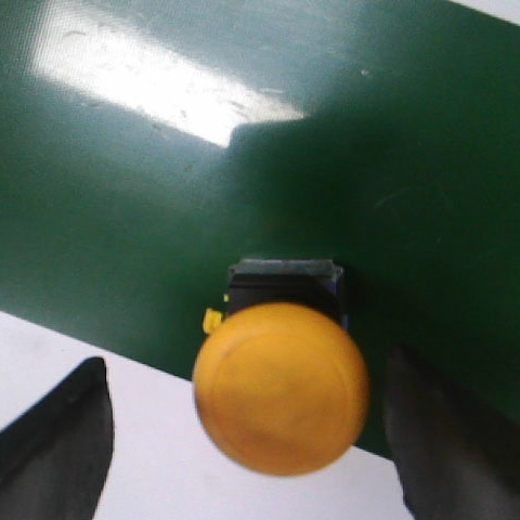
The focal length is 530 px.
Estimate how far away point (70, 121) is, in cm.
18.2
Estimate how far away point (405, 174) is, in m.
0.175
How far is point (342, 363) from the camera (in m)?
0.101
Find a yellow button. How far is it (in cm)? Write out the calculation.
Pixel: (282, 385)
Opposite edges: (269, 303), (294, 474)
Apparent span = sqrt((294 - 269)**2 + (474 - 303)**2) = 173 px
Actual span ~ 3.2 cm
Distance = focal length * actual span / apparent span = 530 * 3.2 / 173 = 9.8 cm
